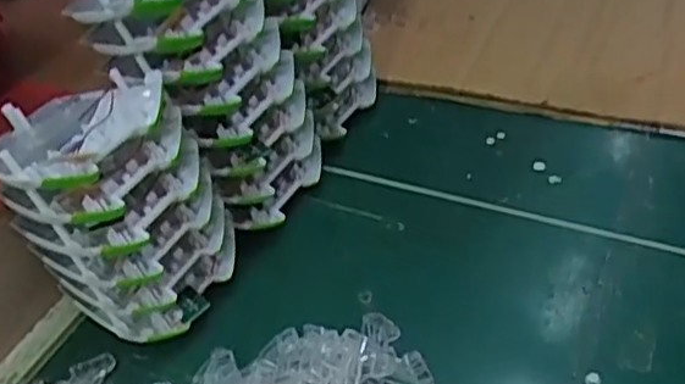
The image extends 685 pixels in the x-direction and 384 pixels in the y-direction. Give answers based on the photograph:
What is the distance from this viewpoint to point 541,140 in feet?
1.94

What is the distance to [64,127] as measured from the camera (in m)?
0.47

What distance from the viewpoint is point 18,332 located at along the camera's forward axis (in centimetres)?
50.7

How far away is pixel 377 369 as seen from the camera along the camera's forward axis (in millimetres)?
442

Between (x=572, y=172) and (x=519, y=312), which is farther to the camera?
(x=572, y=172)

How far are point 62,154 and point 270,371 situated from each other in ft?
0.58

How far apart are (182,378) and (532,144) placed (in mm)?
318

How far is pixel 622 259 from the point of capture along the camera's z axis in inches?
19.18

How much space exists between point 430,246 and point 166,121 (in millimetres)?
203

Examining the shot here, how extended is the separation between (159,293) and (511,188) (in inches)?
10.44

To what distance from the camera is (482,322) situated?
1.553 feet

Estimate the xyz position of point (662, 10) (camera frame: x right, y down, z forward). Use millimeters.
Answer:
(215, -122, 495)

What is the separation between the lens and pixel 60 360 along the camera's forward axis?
0.49 meters

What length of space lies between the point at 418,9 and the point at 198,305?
0.46 m

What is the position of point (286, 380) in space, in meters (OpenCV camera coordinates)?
(-0.032, 0.109, 0.432)

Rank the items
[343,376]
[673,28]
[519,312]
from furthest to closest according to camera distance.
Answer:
[673,28] > [519,312] > [343,376]

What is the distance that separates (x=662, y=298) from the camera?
0.47 m

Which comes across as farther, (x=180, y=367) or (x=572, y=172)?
(x=572, y=172)

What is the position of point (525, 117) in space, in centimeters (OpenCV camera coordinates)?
(15.5, -6.3, 62.5)

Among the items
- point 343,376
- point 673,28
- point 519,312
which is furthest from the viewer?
point 673,28

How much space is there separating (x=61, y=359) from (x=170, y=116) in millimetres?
176

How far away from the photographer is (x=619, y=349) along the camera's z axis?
17.30 inches

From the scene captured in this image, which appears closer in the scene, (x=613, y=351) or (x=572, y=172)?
(x=613, y=351)
